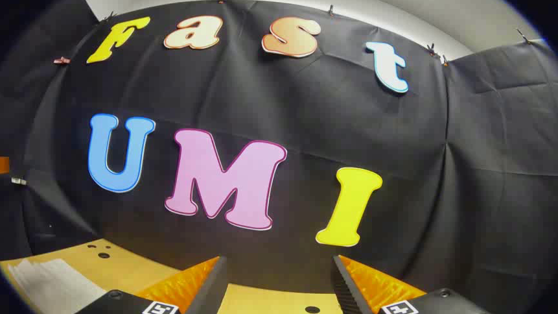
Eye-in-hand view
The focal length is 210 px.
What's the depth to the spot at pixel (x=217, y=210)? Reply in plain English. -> It's 60.8 cm away.
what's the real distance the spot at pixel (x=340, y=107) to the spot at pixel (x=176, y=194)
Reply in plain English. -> ~60.8 cm
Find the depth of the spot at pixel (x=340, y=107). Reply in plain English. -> It's roughly 61.6 cm from the lens.
